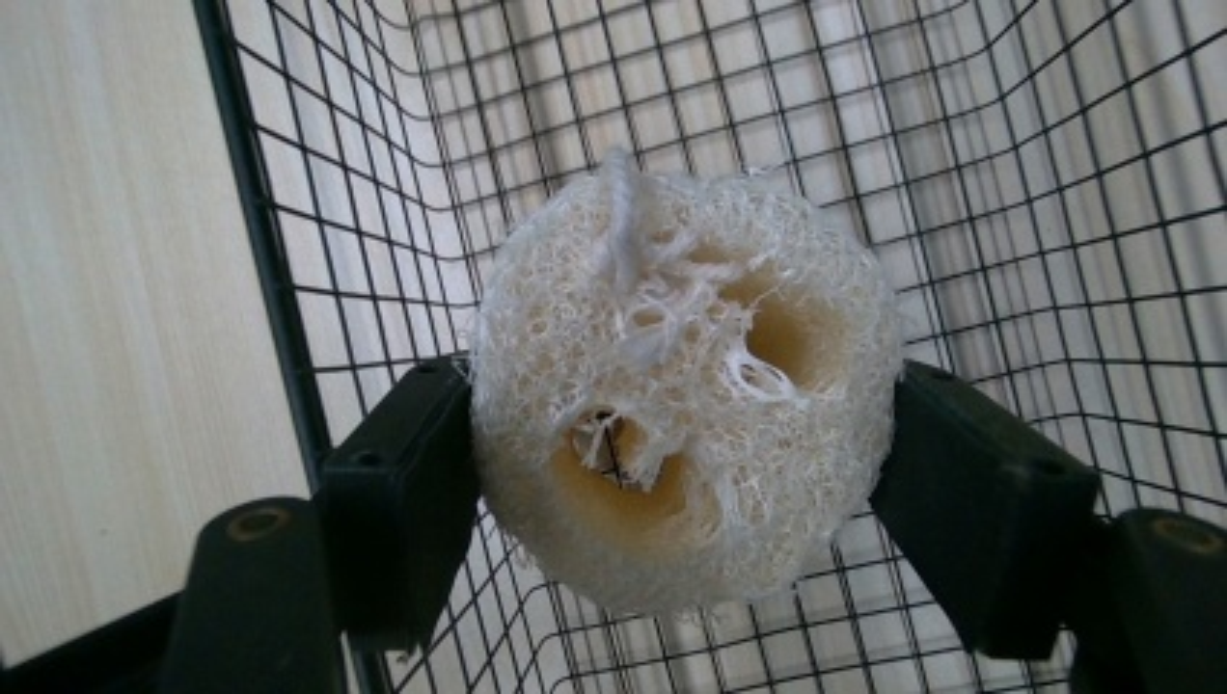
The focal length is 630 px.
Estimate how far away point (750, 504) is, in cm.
7.3
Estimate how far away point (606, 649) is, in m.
0.171
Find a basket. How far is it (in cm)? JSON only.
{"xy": [994, 128], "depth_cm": 15.6}
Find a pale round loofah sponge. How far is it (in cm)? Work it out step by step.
Pixel: (687, 362)
Opposite edges: (640, 608), (722, 179)
Size in pixels = √((722 − 640)² + (608 − 179)²) = 437 px
True size ≈ 5.1 cm
Depth = focal length × true size / size in pixels = 630 × 5.1 / 437 = 7.4 cm
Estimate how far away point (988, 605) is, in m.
0.067
